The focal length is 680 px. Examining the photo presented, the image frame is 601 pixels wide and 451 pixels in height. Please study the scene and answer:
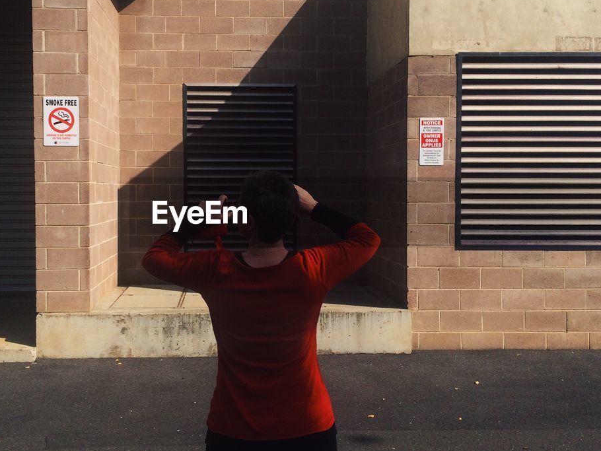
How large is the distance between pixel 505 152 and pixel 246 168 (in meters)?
3.36

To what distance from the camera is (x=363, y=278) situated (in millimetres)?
9277

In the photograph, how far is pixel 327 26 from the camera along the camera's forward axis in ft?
29.9

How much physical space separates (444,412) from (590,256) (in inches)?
115

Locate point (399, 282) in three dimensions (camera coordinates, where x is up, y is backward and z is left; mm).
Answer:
(-623, -7627, -1080)

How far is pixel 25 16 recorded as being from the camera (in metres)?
9.14

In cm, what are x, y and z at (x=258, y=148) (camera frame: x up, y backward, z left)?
(102, -910, 56)

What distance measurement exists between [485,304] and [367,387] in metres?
1.94

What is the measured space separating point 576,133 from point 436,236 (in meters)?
1.84

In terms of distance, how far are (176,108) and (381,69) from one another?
8.88ft

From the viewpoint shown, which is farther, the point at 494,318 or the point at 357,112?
the point at 357,112

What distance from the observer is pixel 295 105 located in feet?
29.9

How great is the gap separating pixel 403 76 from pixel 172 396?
4069 mm

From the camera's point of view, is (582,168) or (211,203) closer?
(211,203)

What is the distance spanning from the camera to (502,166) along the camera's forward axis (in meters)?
7.41

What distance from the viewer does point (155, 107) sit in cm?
891

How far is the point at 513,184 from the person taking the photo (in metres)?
7.43

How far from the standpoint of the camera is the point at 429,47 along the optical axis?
23.6 feet

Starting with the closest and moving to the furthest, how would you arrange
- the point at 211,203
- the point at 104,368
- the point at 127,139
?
the point at 211,203 → the point at 104,368 → the point at 127,139

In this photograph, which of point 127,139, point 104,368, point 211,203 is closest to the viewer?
point 211,203

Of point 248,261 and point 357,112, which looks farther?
point 357,112

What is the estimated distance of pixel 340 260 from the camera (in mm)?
2311

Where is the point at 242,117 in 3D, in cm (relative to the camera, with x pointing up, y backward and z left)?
(144, -904, 78)
